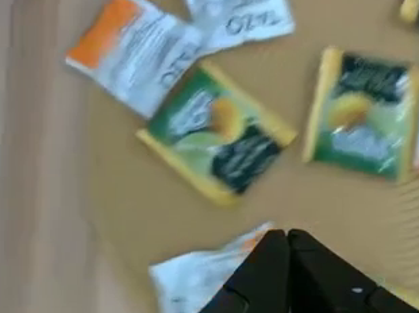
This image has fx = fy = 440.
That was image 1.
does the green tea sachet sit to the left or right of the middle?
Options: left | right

right

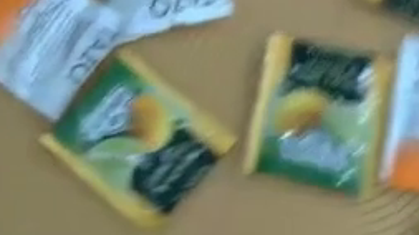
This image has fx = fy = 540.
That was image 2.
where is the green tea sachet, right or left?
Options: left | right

right

